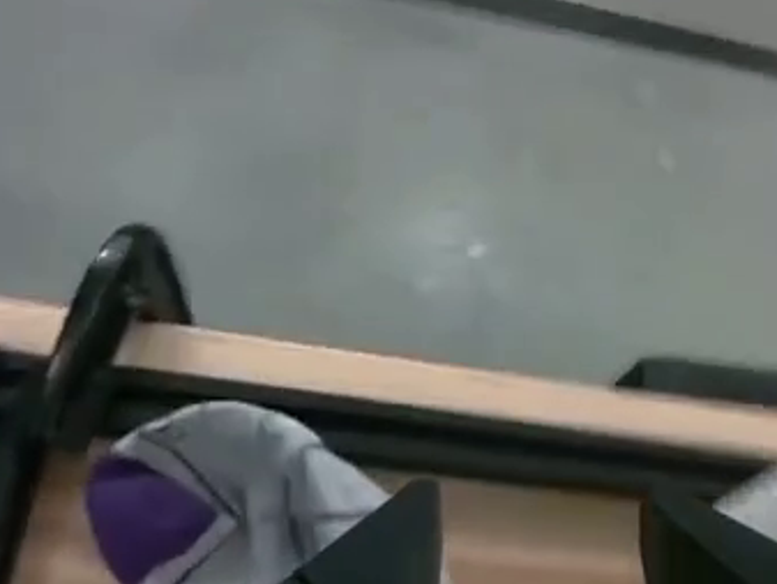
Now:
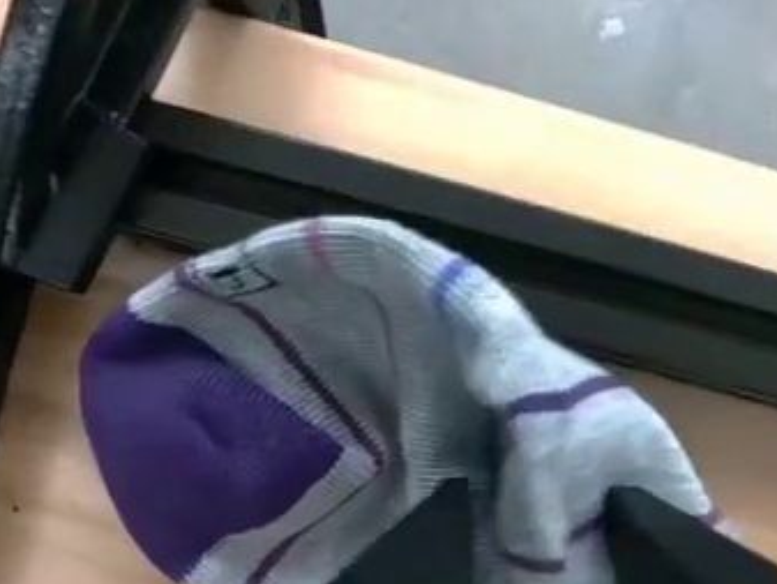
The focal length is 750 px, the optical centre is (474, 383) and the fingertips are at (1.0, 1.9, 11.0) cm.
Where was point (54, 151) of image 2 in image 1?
[74, 388]
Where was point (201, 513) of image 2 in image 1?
[151, 551]
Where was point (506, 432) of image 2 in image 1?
[300, 501]
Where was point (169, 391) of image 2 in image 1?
[133, 490]
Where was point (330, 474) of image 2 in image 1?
[212, 528]
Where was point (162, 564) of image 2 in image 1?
[124, 581]
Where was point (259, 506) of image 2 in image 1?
[182, 546]
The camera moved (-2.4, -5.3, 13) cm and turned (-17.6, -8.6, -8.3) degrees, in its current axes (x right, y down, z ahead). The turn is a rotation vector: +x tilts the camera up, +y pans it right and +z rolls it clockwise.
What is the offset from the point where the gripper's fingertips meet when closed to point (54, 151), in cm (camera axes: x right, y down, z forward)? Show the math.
Match in image 1: (74, 388)
Lens distortion: small
Corrected for the turn = (74, 388) rotated by (17.6, 8.6, 8.3) degrees = (211, 108)
Disparity in x = 211 - 54 = 157 px
Pixels from centre = 211 - 474 = -263 px
Depth = (focal length × move right - pixels from centre × move ahead) / disparity = (750 × (-2.4) - (-263) × 13) / 157 = (-1800 - (-3419)) / 157 = 1619 / 157 = 10.3 cm
Right of the camera = (x - centre x) × depth / focal length = (54 - 474) × 10.3 / 750 = -5.8 cm
Down from the camera = (y - centre y) × depth / focal length = (151 - 383) × 10.3 / 750 = -3.2 cm
Offset = (right, down, depth) - fingertips = (-5.8, -3.2, 10.3) - (1.0, 1.9, 11.0) = (-6.8, -5.1, -0.7) cm
Would closing now pinch that exact spot? no
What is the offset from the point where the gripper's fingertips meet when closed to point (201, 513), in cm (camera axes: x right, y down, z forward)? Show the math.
Match in image 1: (151, 551)
Lens distortion: small
Corrected for the turn = (151, 551) rotated by (17.6, 8.6, 8.3) degrees = (277, 278)
Disparity in y = 278 - 513 = -235 px
Pixels from centre = 278 - 383 = -105 px
Depth = (focal length × move down - pixels from centre × move ahead) / disparity = (750 × (-5.3) - (-105) × 13) / (-235) = (-3975 - (-1365)) / (-235) = -2610 / (-235) = 11.1 cm
Right of the camera = (x - centre x) × depth / focal length = (201 - 474) × 11.1 / 750 = -4.0 cm
Down from the camera = (y - centre y) × depth / focal length = (513 - 383) × 11.1 / 750 = 1.9 cm
Offset = (right, down, depth) - fingertips = (-4.0, 1.9, 11.1) - (1.0, 1.9, 11.0) = (-5.0, 0.0, 0.1) cm
Would closing now pinch that exact spot? no
